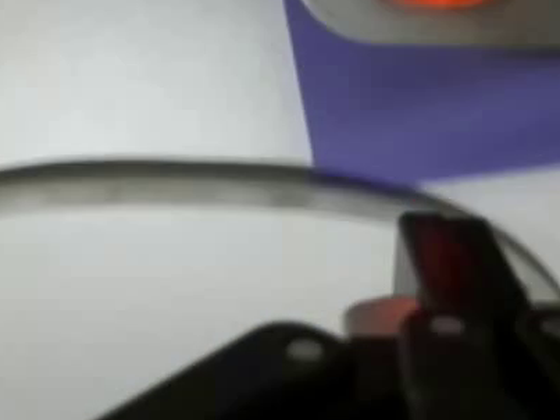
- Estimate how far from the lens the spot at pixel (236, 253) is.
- From the viewpoint of this photo, the spot at pixel (236, 253) is 27.1 cm away.
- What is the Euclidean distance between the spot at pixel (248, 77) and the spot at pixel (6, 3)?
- As the crow flies, the spot at pixel (248, 77) to the spot at pixel (6, 3) is 6.2 cm.
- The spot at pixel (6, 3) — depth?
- The estimated depth of the spot at pixel (6, 3) from the camera is 24.8 cm.
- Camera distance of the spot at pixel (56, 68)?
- From where the picture was taken, the spot at pixel (56, 68) is about 25.4 cm away.
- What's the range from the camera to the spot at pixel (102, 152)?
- From where the picture was taken, the spot at pixel (102, 152) is about 26.2 cm away.
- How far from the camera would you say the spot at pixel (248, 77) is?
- The spot at pixel (248, 77) lies at roughly 25.1 cm from the camera.
